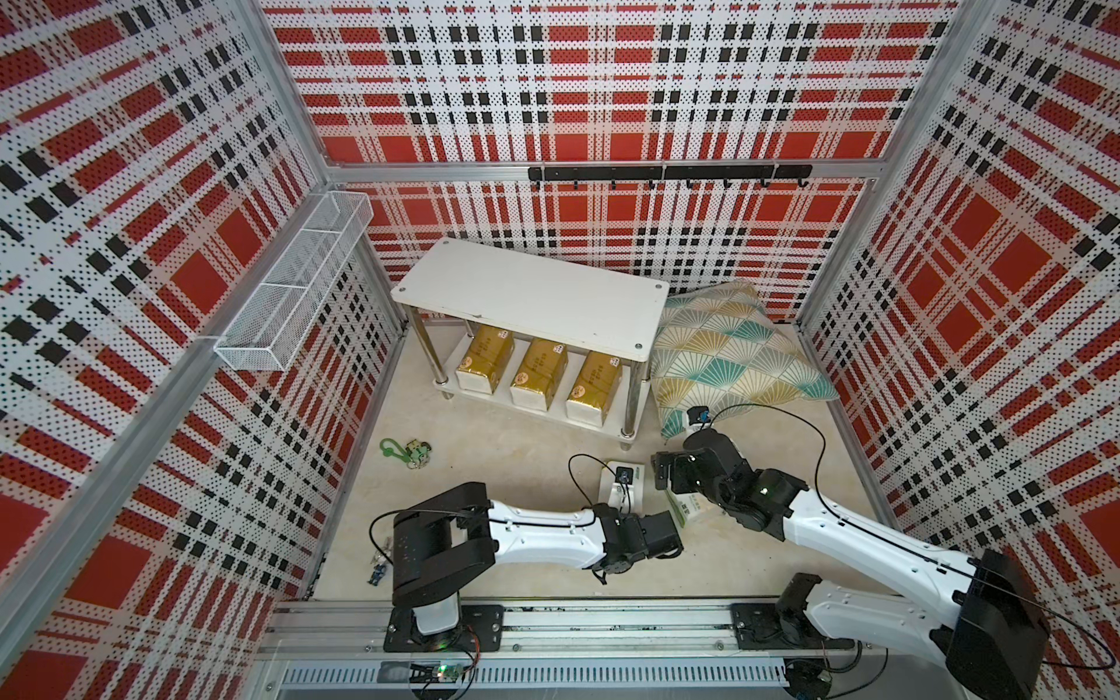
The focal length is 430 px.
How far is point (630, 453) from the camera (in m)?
0.981
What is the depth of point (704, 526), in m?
0.868
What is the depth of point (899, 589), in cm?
46.5
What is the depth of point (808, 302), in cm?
121.6
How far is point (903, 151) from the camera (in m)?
0.868
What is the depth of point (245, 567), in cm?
71.1
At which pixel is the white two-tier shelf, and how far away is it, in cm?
(569, 344), 74.1 cm
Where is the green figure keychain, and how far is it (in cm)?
(416, 454), 95.4 cm
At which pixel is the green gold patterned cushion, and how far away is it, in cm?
(718, 347), 95.3 cm
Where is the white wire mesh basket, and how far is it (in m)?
(266, 336), 0.694 m
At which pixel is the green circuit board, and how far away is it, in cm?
(418, 672), 73.5 cm
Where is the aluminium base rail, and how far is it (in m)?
(622, 648), 0.743 m
